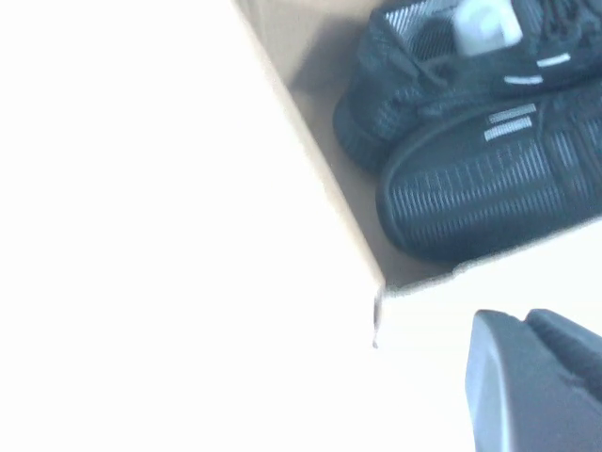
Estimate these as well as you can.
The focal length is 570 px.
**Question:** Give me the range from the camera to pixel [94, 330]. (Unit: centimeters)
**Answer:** The range from the camera to pixel [94, 330] is 39.8cm.

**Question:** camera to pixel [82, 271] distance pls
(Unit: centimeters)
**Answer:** The distance from the camera to pixel [82, 271] is 41.6cm.

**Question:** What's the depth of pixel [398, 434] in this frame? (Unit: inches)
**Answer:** Relative to the camera, pixel [398, 434] sits at a depth of 13.6in.

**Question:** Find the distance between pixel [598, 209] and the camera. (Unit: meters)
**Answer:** The distance between the lens and pixel [598, 209] is 0.333m.

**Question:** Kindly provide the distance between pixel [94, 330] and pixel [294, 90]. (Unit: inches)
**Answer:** The 3D distance between pixel [94, 330] and pixel [294, 90] comes to 8.9in.

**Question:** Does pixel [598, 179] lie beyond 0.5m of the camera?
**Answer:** No.

